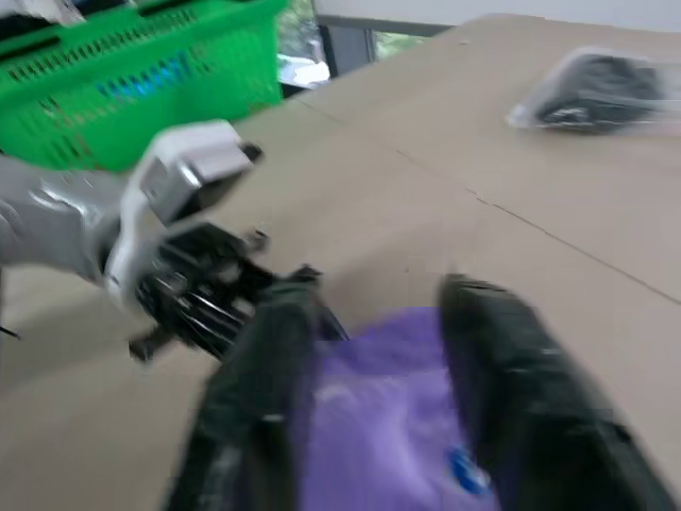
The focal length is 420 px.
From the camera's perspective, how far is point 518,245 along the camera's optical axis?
0.28 meters

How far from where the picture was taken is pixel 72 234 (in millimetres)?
220

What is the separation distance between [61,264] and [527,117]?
396mm

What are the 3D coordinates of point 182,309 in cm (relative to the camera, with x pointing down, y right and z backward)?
(2.5, -7.0, -19.3)

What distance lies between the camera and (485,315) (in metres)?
0.07

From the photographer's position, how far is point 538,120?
1.262 feet

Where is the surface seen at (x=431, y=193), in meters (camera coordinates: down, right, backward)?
(-0.051, 0.079, -0.345)

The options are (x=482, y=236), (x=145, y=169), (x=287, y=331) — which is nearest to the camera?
(x=287, y=331)

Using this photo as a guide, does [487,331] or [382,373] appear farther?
[382,373]

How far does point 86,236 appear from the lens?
0.711ft

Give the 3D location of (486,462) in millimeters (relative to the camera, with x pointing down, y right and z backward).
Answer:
(35, 26, -71)

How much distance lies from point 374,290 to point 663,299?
16.1cm

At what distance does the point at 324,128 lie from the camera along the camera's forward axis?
1.589ft

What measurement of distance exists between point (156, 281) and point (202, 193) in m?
0.05

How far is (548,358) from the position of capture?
6.3 centimetres

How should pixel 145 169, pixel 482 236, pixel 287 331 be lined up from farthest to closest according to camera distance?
pixel 482 236 > pixel 145 169 > pixel 287 331

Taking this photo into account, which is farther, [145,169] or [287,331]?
[145,169]

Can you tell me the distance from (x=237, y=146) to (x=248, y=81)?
400mm

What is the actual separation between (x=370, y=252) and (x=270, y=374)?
247 mm

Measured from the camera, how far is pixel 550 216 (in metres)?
0.29

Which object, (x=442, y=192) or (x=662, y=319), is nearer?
(x=662, y=319)

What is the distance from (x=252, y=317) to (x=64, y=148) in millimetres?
524

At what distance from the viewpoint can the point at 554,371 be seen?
0.06 meters
